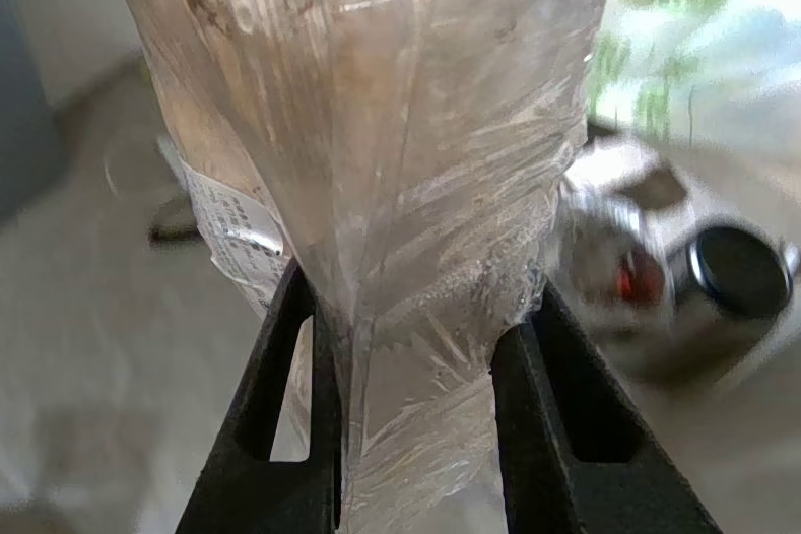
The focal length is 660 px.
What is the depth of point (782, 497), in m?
0.868
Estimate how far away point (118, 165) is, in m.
1.318
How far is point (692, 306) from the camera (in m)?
1.136
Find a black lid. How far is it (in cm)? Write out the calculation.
Position in the image: (740, 269)
Opposite edges: (701, 231), (780, 311)
Apparent size = √((780 - 701)² + (311 - 231)²) = 112 px
Physical size ≈ 18.3 cm
Distance from the camera = focal length × physical size / apparent size = 660 × 18.3 / 112 = 107.8 cm
